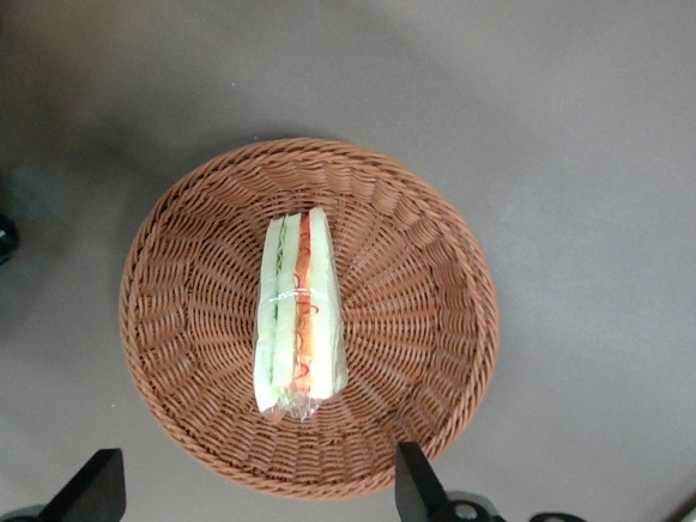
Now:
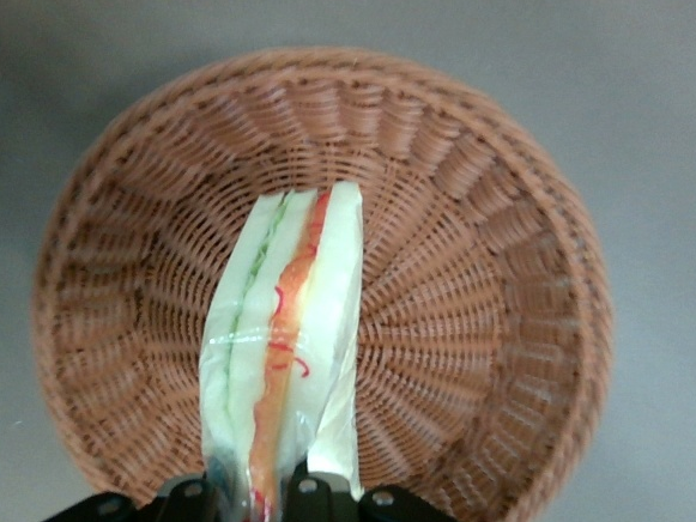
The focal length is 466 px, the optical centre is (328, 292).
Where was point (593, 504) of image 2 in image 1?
[525, 418]
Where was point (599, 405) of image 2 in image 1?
[492, 343]
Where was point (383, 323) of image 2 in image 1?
[350, 306]
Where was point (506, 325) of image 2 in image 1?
[437, 297]
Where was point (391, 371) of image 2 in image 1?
[361, 338]
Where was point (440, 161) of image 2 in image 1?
[371, 194]
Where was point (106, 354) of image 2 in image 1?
[169, 350]
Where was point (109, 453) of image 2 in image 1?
[180, 414]
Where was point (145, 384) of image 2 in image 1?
[197, 368]
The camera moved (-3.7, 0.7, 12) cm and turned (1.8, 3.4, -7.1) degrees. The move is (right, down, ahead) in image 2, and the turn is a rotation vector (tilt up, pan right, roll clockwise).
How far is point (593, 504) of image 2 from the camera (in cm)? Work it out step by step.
In image 1: (525, 418)
Lens distortion: small
With the camera's turn undone = (525, 418) rotated by (-1.8, -3.4, 7.1) degrees = (477, 452)
Disparity in x = 477 - 593 = -116 px
Pixels from centre = 477 - 328 = 149 px
Depth = (focal length · move right - pixels from centre · move ahead) / disparity = (466 · (-3.7) - 149 · 12) / (-116) = (-1724.2 - 1788) / (-116) = -3512.2 / (-116) = 30.3 cm
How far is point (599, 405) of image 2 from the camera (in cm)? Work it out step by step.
In image 1: (492, 343)
Lens distortion: small
With the camera's turn undone = (492, 343) rotated by (-1.8, -3.4, 7.1) degrees = (454, 375)
Disparity in x = 454 - 599 = -145 px
Pixels from centre = 454 - 328 = 126 px
Depth = (focal length · move right - pixels from centre · move ahead) / disparity = (466 · (-3.7) - 126 · 12) / (-145) = (-1724.2 - 1512) / (-145) = -3236.2 / (-145) = 22.3 cm
